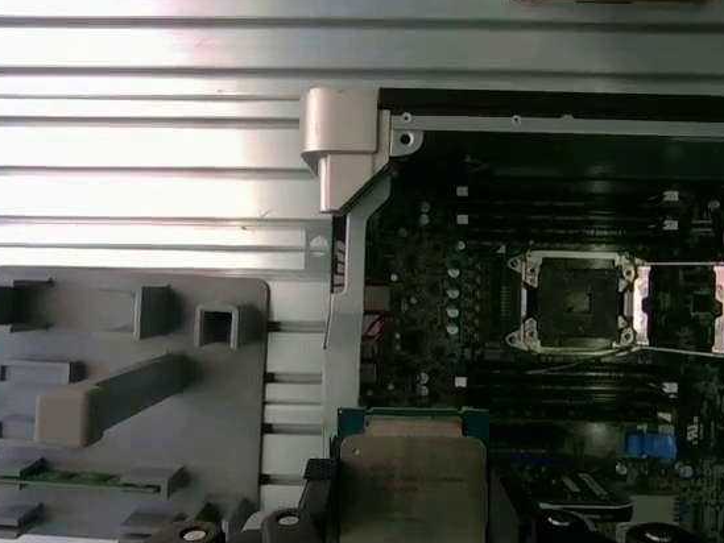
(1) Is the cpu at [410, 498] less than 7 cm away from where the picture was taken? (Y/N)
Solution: N
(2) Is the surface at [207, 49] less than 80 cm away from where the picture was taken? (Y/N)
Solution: Y
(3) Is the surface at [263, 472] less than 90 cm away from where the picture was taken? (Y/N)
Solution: Y
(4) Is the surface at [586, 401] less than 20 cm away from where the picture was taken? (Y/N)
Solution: N
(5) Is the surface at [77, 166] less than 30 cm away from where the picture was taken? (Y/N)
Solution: N
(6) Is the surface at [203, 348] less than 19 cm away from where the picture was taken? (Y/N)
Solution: N
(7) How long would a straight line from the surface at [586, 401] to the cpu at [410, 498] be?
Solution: about 27.1 cm
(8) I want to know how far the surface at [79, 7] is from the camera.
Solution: about 42.6 cm
